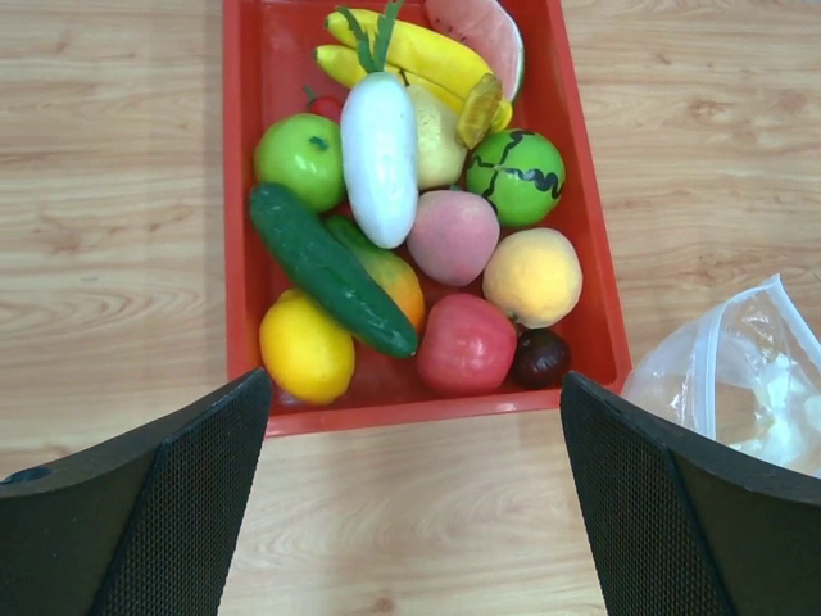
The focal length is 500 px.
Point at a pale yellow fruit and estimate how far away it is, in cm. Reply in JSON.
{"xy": [531, 279], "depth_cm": 38.2}
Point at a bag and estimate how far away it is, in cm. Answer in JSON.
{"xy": [734, 377], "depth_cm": 40.4}
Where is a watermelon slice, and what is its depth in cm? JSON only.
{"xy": [480, 25], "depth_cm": 48.1}
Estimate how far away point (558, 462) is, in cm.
43.0
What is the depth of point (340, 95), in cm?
47.7
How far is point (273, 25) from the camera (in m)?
0.486
